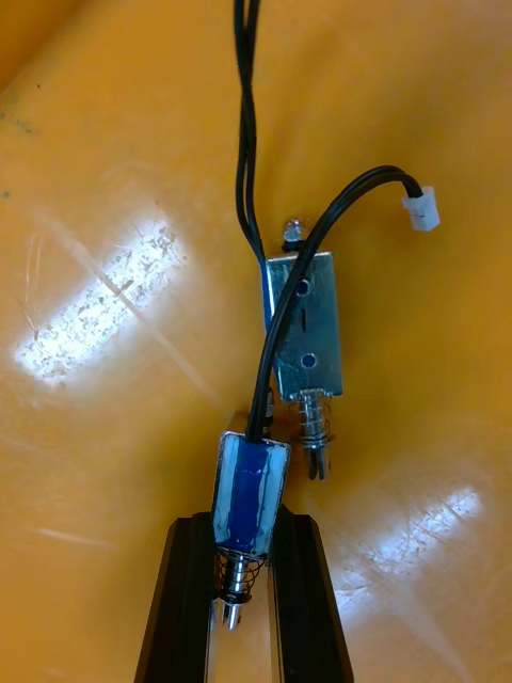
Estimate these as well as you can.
Q1. The surface at 118,582 or the surface at 447,69, which one's closer?
A1. The surface at 447,69.

Q2. The surface at 323,596 or the surface at 494,462, which one's closer?
A2. The surface at 323,596.

Q3. What's the range from the camera to the surface at 277,275?
A3. 8.5 centimetres.

Q4. Along the viewing direction, how far away is the surface at 26,154?
A4. 9.6 centimetres.

Q5. I'd like to know the distance between the surface at 118,582 and the surface at 494,462.
A5. 10.4 centimetres.

